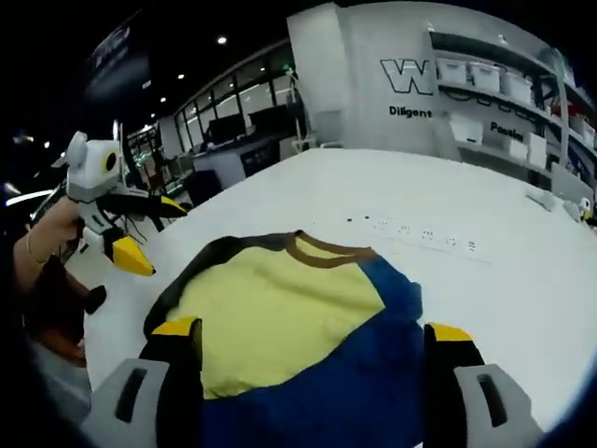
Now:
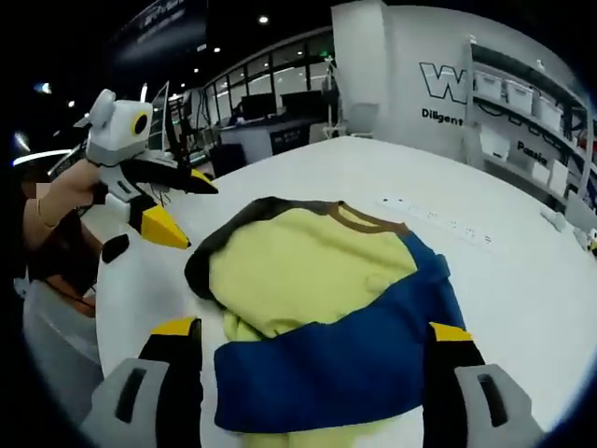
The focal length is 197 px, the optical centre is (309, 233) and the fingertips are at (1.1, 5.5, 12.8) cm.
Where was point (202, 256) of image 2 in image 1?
[160, 313]
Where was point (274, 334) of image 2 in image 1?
[234, 393]
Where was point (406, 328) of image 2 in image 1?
[372, 376]
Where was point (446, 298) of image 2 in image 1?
[414, 343]
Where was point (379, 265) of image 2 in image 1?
[339, 307]
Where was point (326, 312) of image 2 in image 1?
[278, 371]
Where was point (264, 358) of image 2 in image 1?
[225, 418]
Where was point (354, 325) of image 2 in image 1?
[312, 381]
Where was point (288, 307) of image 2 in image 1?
[243, 366]
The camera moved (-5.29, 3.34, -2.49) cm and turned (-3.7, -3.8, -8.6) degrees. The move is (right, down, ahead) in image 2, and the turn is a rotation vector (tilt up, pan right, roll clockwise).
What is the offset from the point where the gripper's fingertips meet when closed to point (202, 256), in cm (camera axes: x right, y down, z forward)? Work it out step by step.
Same point in image 1: (160, 313)
Lens distortion: too large to triangulate
Estimated depth ≈ 21.2 cm
Right of the camera ≈ -12.8 cm
Down from the camera ≈ 2.7 cm
Offset = (right, down, depth) − fingertips = (-12.8, 2.7, 21.2) − (1.1, 5.5, 12.8) = (-13.9, -2.8, 8.4) cm
Would the fingertips close on that exact spot? no
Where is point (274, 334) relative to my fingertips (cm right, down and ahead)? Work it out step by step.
Same point in image 1: (234, 393)
Lens distortion: too large to triangulate
Estimated depth ≈ 16.0 cm
Right of the camera ≈ -3.1 cm
Down from the camera ≈ 9.2 cm
Offset = (right, down, depth) − fingertips = (-3.1, 9.2, 16.0) − (1.1, 5.5, 12.8) = (-4.2, 3.7, 3.2) cm
Would the fingertips close on that exact spot? no
